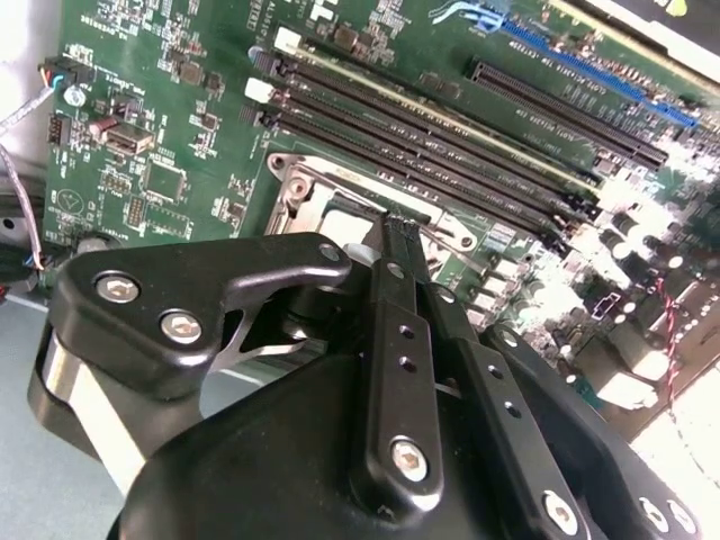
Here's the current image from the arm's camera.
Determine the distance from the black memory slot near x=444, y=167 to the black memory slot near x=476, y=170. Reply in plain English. The distance is about 1.5 centimetres.
